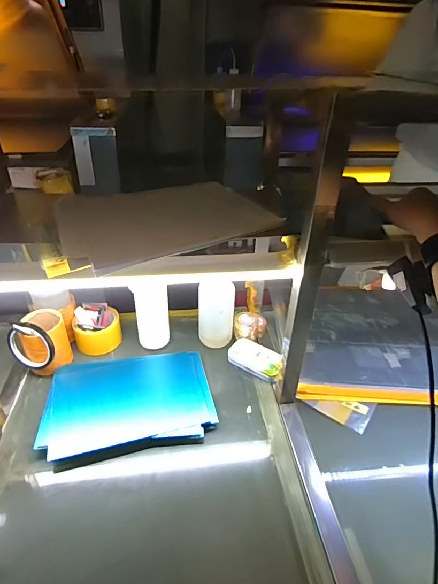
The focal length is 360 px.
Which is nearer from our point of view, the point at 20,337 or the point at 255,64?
the point at 20,337

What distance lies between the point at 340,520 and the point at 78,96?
178.0cm

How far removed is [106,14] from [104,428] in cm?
183.4

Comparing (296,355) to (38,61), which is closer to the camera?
(296,355)

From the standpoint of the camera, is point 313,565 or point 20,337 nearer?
point 313,565

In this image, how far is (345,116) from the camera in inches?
16.23

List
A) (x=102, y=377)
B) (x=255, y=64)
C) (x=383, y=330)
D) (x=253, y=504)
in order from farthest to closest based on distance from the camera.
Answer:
(x=255, y=64) > (x=383, y=330) > (x=102, y=377) > (x=253, y=504)

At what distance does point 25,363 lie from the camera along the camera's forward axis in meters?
0.656

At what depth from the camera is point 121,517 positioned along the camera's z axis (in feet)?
1.586

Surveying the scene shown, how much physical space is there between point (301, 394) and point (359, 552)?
24.2 centimetres

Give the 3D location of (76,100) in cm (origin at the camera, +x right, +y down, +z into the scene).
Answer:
(-63.8, -85.5, 157.8)

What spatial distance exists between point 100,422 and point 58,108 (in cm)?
148.4

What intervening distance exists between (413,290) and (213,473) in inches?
15.09

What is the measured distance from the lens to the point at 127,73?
1.709 meters

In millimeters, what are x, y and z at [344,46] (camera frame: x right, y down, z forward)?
(582, -1140, 1677)

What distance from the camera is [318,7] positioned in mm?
1593

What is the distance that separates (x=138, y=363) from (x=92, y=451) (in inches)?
7.20

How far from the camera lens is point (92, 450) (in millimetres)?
563

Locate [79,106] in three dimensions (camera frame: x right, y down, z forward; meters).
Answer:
(-0.633, -0.841, 1.598)

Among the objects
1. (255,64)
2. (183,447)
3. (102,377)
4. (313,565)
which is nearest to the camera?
(313,565)

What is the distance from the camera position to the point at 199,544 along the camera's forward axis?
1.612 feet

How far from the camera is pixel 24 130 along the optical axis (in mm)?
1505

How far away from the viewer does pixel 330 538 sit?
49.1cm
